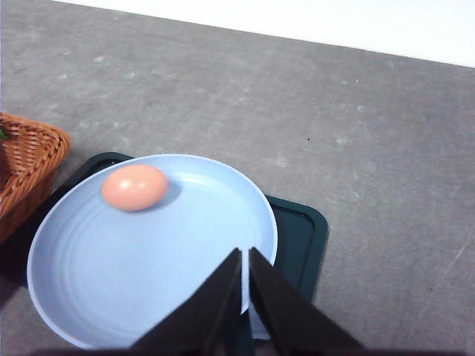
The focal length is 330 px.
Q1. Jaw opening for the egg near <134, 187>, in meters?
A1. Something like 0.056 m.

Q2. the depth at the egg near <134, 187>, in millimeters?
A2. Maybe 296 mm.

